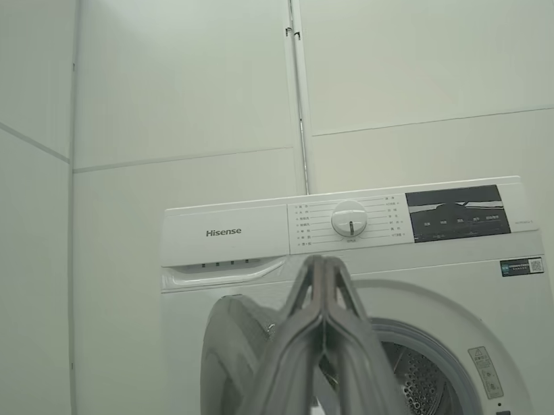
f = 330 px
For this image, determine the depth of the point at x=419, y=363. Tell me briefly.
The estimated depth of the point at x=419, y=363 from the camera is 44.9 cm.
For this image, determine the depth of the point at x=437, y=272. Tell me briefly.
The estimated depth of the point at x=437, y=272 from the camera is 43.5 cm.
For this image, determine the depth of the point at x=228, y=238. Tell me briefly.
The estimated depth of the point at x=228, y=238 from the camera is 48.4 cm.
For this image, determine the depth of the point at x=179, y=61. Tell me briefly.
The estimated depth of the point at x=179, y=61 from the camera is 104.7 cm.
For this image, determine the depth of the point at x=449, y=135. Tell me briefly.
The estimated depth of the point at x=449, y=135 from the camera is 87.7 cm.
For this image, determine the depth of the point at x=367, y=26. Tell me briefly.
The estimated depth of the point at x=367, y=26 from the camera is 92.6 cm.
